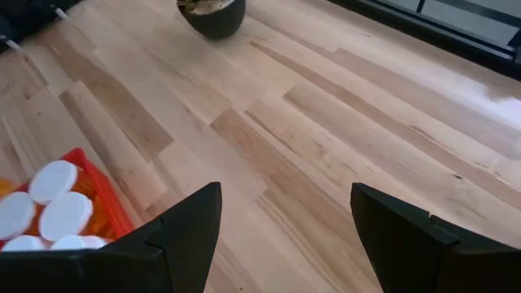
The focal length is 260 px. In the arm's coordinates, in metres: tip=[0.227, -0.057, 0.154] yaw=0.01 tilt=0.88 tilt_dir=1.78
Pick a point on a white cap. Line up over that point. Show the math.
White cap: at (54, 179)
Spot straight below the gripper: (317, 247)
Error right in the image ≈ -0.247 m
Error up in the image ≈ 0.060 m
Image right, in the arm's axes = (cos(yaw), sin(yaw)) = (cos(0.01), sin(0.01)) = (1.000, 0.010)
Image up, in the arm's axes = (-sin(yaw), cos(yaw)) = (-0.010, 1.000)
Move = error right × image right + error up × image up = -0.247 × (1.000, 0.010) + 0.060 × (-0.010, 1.000) = (-0.248, 0.058) m
Target = tip + move = (0.227, -0.057) + (-0.248, 0.058) = (-0.021, 0.001) m
Distance to move = √((-0.248)² + 0.058²) = 0.255 m
Already lined up (within 0.02 m)? 0.255 ≥ 0.02, so no
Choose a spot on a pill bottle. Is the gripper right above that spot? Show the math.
Pill bottle: at (73, 241)
Spot straight below the gripper: (317, 247)
Error right in the image ≈ -0.200 m
Error up in the image ≈ 0.000 m
Image right, in the arm's axes = (cos(yaw), sin(yaw)) = (cos(0.01), sin(0.01)) = (1.000, 0.010)
Image up, in the arm's axes = (-sin(yaw), cos(yaw)) = (-0.010, 1.000)
Move = error right × image right + error up × image up = -0.200 × (1.000, 0.010) + 0.000 × (-0.010, 1.000) = (-0.200, -0.002) m
Target = tip + move = (0.227, -0.057) + (-0.200, -0.002) = (0.027, -0.059) m
Distance to move = √((-0.200)² + (-0.002)²) = 0.200 m
Lined up (within 0.02 m)? 0.200 ≥ 0.02, so no
